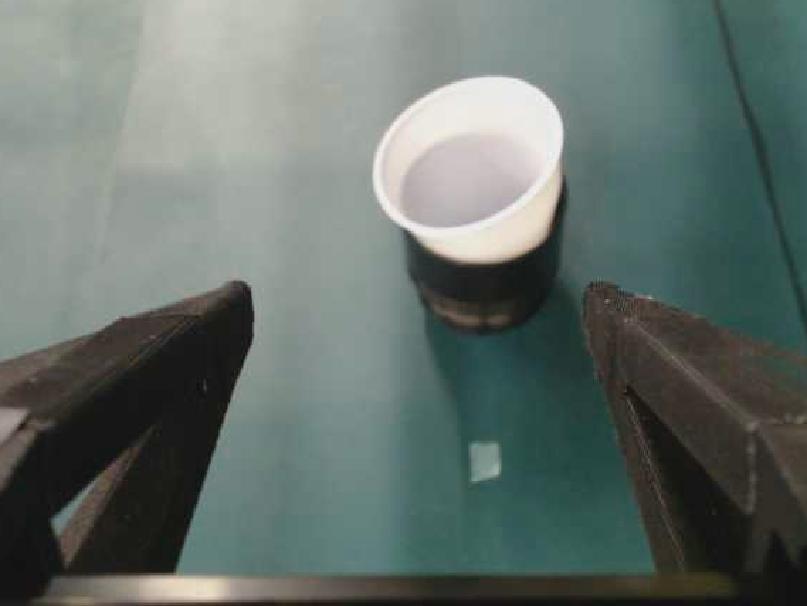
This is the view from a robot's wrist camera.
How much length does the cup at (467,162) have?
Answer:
Around 108 mm long.
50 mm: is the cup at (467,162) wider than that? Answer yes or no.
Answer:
Yes
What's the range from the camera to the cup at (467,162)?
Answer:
Looks like 395 mm.
